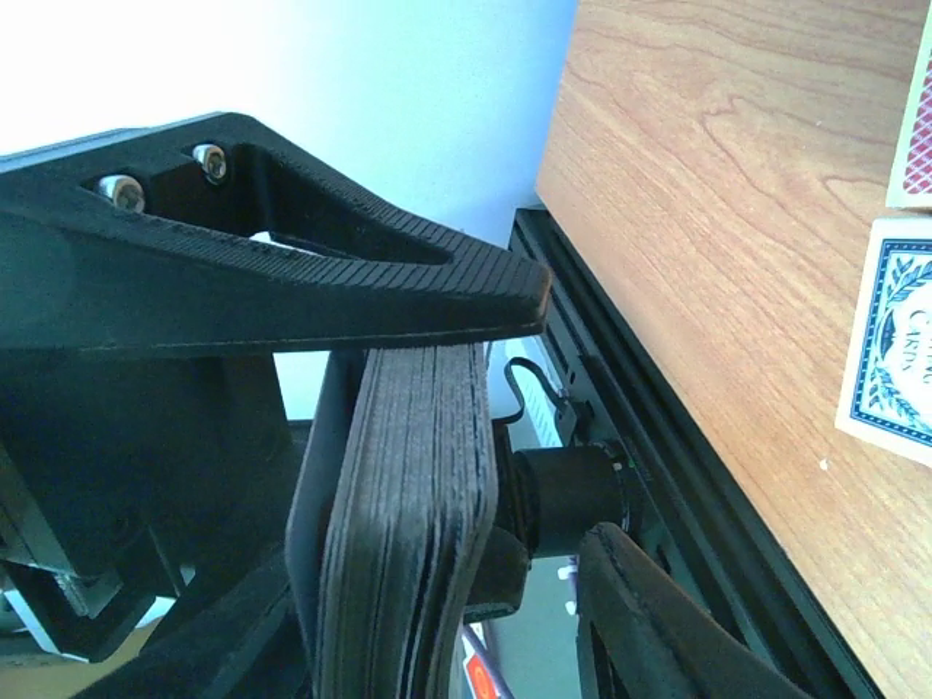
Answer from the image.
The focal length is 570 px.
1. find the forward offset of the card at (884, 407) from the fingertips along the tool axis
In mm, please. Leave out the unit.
68
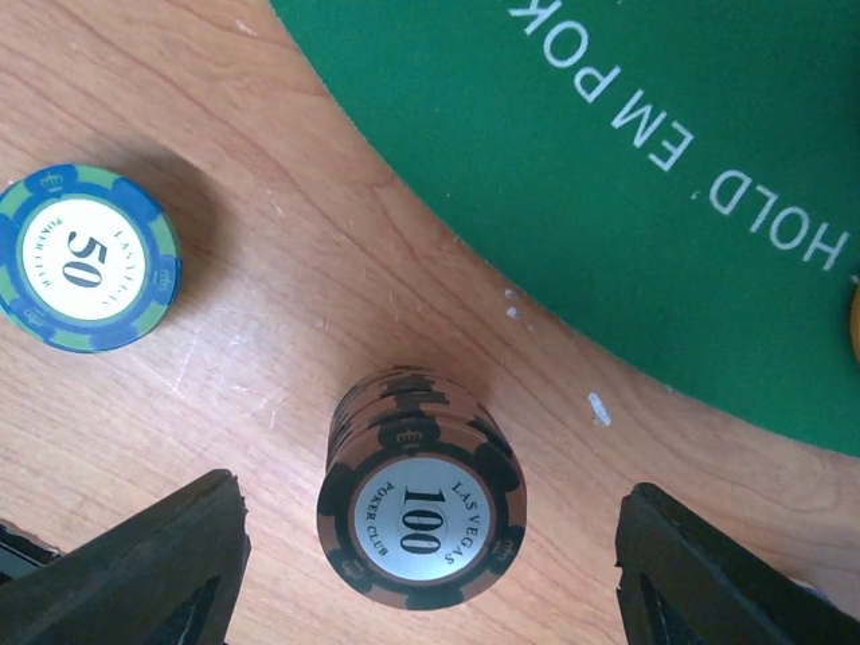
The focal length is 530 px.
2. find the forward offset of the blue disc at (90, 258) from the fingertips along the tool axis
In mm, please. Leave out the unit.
34
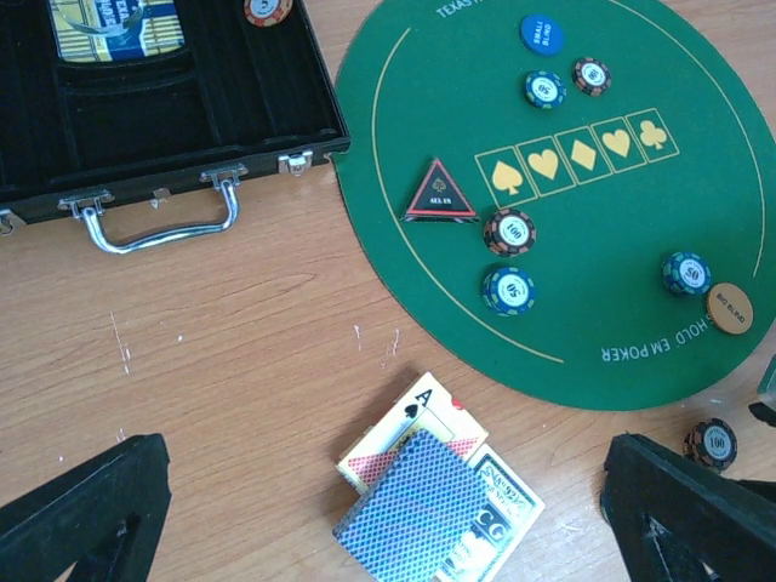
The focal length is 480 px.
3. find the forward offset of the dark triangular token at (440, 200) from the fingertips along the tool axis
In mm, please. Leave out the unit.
324
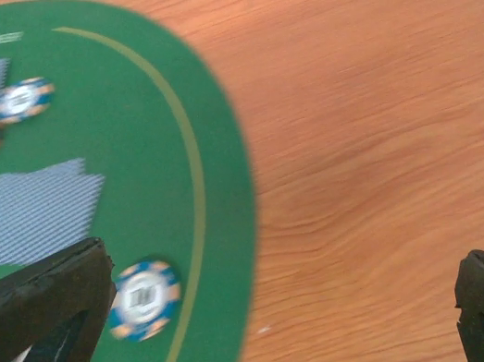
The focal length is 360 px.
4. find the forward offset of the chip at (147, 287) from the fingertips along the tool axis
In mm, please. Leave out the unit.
79
